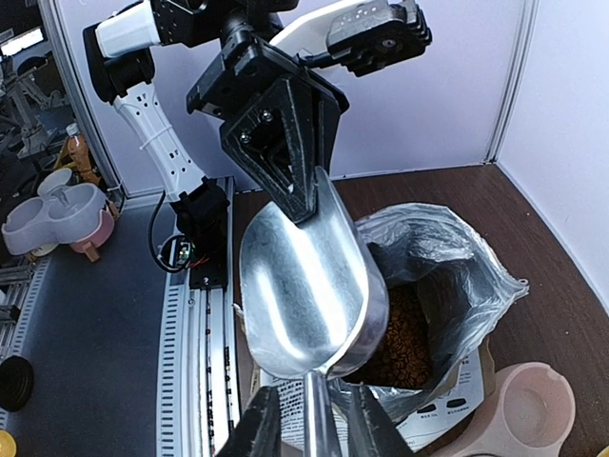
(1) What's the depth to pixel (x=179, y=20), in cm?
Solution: 22.4 cm
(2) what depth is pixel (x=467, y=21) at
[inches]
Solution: 22.0 in
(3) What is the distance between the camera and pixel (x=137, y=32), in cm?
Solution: 28.1 cm
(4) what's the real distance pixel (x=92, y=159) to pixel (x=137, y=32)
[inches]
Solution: 19.9 in
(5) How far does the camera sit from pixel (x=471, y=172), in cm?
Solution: 75.6 cm
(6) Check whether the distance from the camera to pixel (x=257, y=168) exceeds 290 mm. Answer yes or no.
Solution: No
